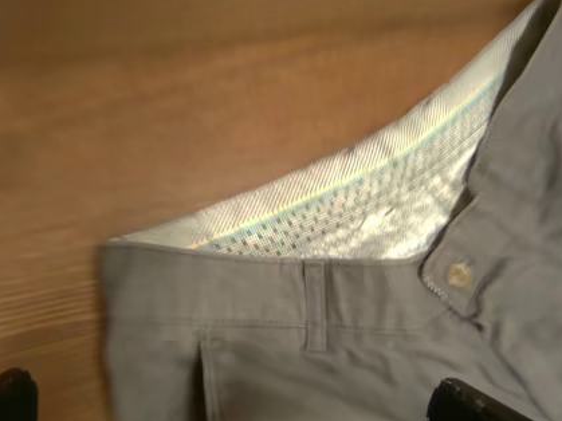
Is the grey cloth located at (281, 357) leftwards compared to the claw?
No
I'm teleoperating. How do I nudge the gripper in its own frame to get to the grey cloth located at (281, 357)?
Right: 2.6 cm / down: 9.8 cm / forward: 12.4 cm
